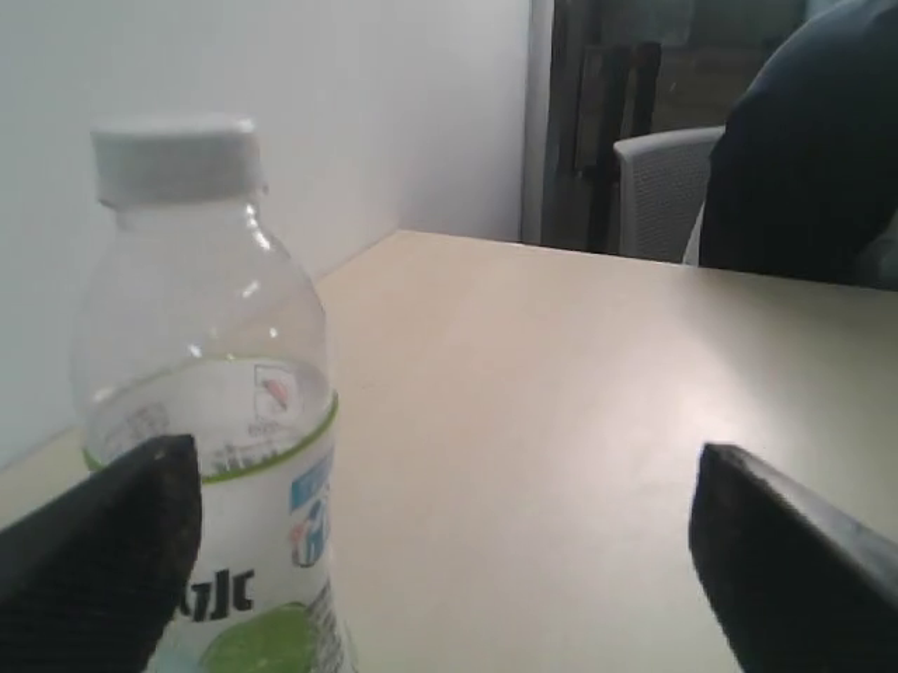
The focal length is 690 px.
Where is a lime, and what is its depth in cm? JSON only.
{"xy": [272, 644], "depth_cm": 19.2}
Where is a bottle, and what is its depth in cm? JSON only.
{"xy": [201, 342], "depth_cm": 16.9}
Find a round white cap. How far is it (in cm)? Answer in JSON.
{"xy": [191, 160], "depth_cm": 15.8}
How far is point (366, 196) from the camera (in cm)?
69.8
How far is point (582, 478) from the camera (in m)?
0.363
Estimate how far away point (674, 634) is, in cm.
27.3
